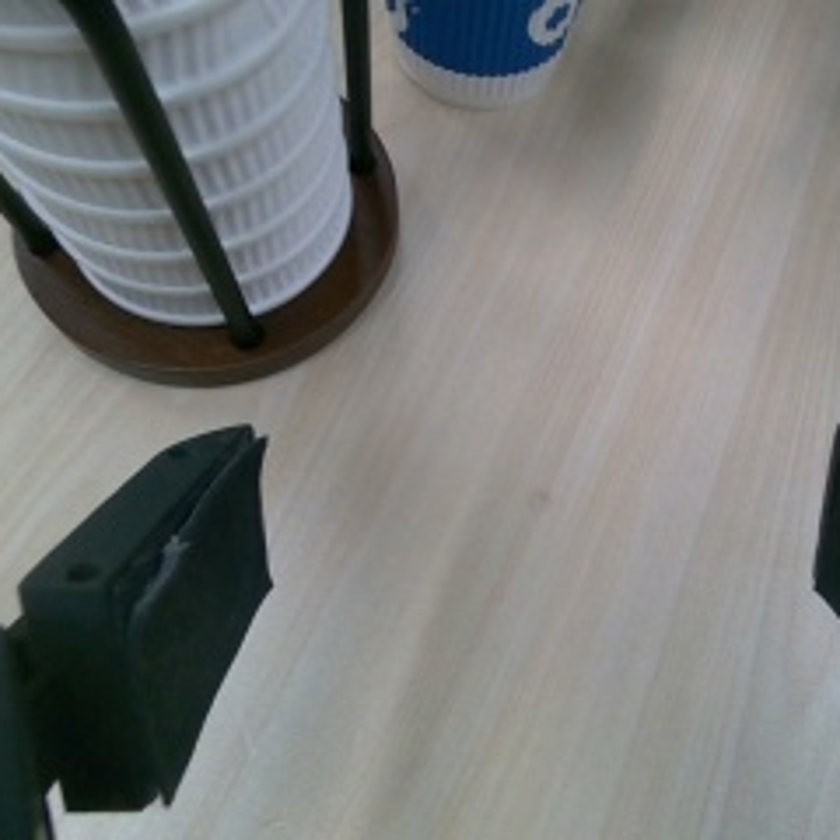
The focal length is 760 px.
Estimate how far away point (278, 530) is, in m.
0.196
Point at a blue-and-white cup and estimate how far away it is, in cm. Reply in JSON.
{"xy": [481, 43], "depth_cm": 22.6}
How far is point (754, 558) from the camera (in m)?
0.203
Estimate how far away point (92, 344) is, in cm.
19.9
